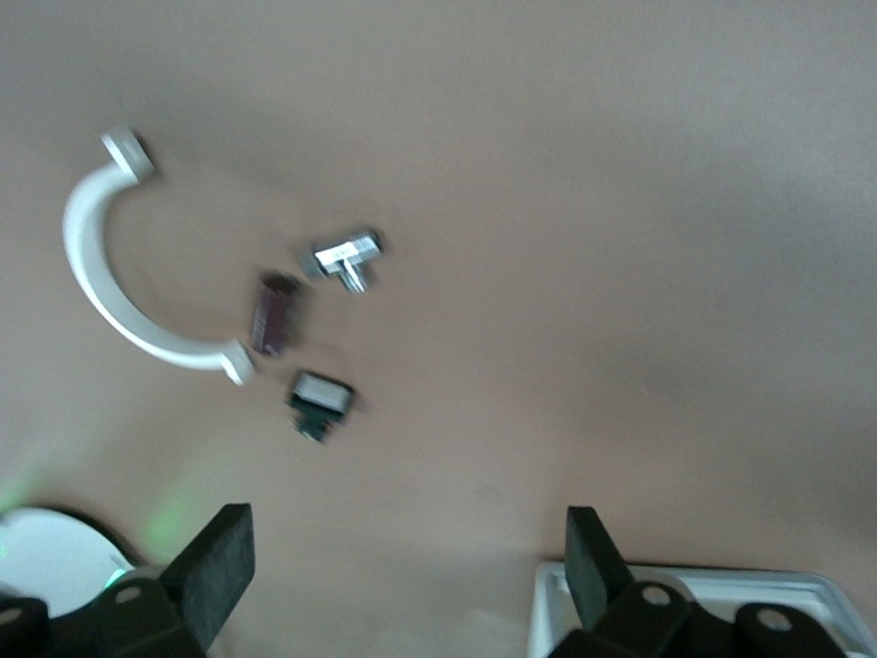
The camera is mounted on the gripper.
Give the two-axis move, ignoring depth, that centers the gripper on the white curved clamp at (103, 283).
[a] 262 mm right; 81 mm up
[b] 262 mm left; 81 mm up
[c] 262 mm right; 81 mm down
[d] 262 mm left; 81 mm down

[b]

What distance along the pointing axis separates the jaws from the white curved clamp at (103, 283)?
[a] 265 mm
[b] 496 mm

[a]

